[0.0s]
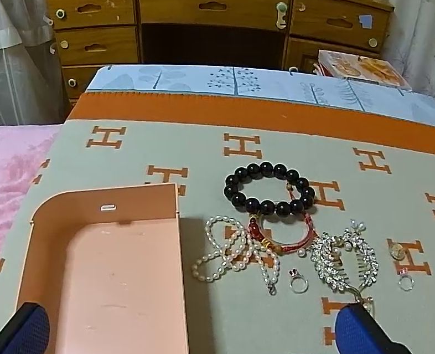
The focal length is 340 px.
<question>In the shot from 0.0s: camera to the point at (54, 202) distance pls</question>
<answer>I'd estimate 28.5 cm.</answer>
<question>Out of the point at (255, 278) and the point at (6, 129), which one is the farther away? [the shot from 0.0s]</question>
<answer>The point at (6, 129) is farther.</answer>
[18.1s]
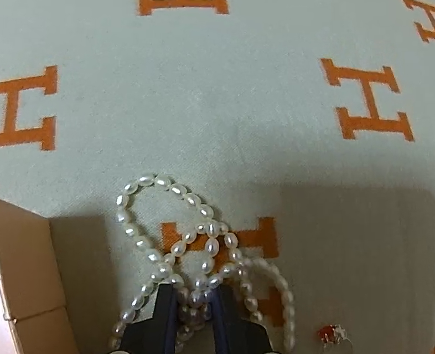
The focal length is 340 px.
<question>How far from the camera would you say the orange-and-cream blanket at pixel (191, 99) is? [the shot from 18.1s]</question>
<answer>I'd say 14.6 cm.</answer>
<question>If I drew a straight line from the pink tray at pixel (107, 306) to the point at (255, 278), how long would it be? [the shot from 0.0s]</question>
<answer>13.0 cm or so.</answer>
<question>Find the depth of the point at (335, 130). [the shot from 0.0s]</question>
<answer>46.0 cm or so.</answer>
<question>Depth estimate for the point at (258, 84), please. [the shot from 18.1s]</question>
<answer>Approximately 15.2 cm.</answer>
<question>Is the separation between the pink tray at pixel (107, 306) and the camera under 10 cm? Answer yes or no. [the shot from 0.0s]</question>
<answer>No.</answer>
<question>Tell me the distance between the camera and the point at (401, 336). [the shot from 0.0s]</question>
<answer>Close to 24.8 cm.</answer>
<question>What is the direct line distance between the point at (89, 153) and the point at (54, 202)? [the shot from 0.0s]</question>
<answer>12.9 cm</answer>
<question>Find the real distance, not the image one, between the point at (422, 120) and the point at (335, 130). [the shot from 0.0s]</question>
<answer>Roughly 20.3 cm.</answer>
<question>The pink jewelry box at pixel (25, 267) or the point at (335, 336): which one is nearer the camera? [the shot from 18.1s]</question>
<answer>Should be the pink jewelry box at pixel (25, 267).</answer>
